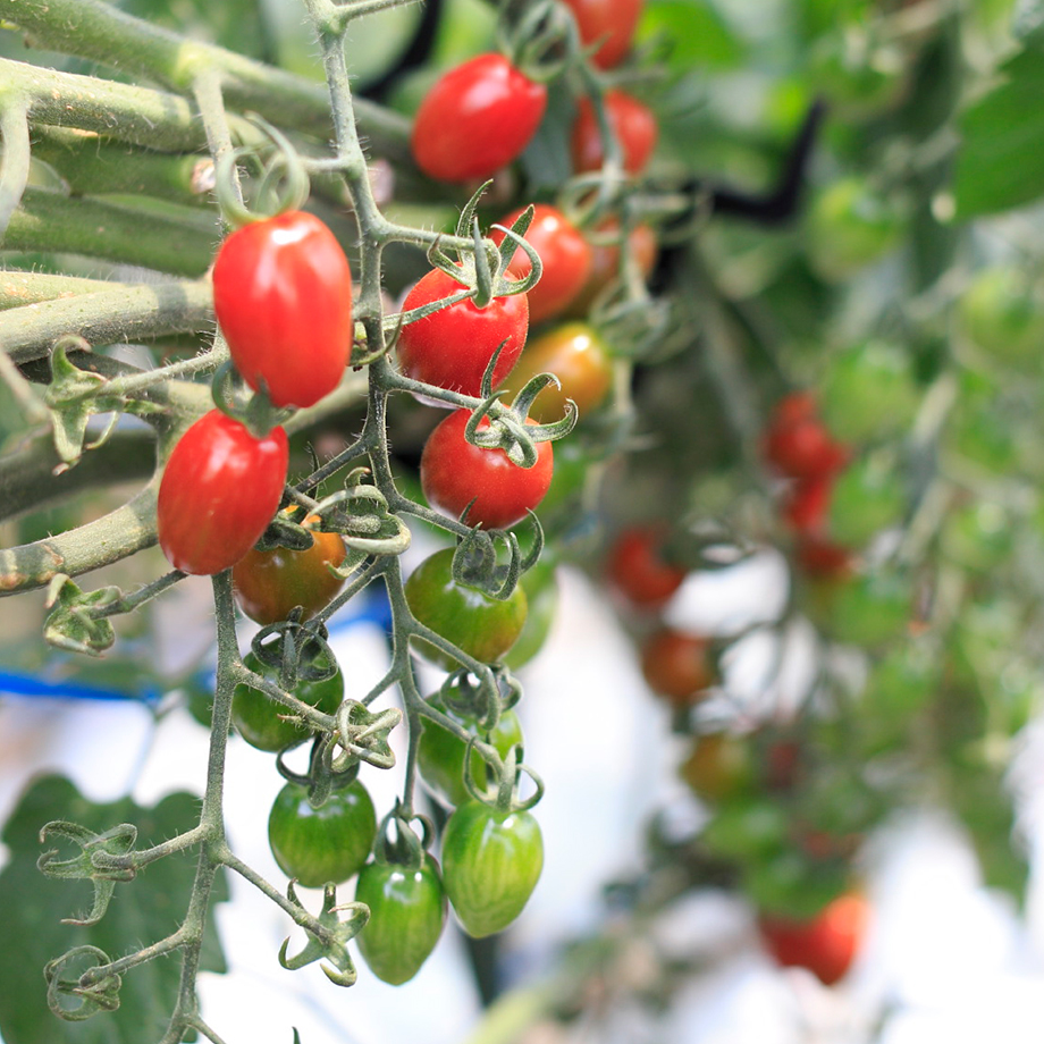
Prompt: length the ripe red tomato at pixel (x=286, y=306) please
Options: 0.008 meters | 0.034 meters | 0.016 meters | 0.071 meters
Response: 0.034 meters

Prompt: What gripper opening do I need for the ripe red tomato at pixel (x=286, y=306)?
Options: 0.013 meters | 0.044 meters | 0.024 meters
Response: 0.024 meters

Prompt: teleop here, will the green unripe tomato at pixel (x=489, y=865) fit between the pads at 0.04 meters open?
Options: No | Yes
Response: Yes

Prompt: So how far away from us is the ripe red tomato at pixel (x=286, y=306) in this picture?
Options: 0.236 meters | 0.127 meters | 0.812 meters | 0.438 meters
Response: 0.236 meters

